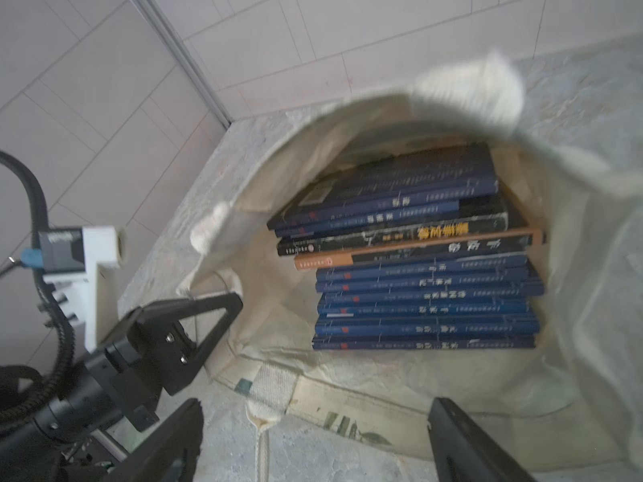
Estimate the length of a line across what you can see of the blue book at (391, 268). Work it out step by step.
Actual size ~ 18.1 cm
Opposite edges: (316, 276), (526, 256)
Size in the image = sqrt((526 - 316)**2 + (276 - 256)**2) = 211 px
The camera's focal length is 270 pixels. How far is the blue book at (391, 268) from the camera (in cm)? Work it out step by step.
Distance = focal length * actual size / size in the image = 270 * 18.1 / 211 = 23.2 cm
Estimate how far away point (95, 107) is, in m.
0.58
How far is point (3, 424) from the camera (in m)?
0.18
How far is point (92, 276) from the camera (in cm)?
20.0
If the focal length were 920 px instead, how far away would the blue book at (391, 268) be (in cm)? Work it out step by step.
Distance = focal length * actual size / size in the image = 920 * 18.1 / 211 = 78.9 cm
